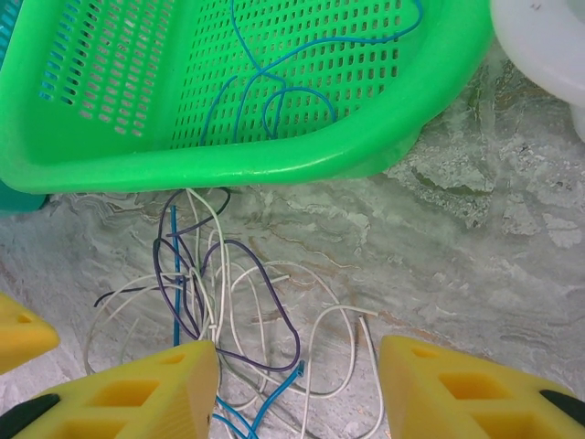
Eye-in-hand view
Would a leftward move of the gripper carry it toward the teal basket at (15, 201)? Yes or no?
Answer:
yes
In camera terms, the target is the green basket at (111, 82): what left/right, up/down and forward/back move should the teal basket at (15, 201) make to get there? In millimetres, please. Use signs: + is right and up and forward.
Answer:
(+111, +82, -53)
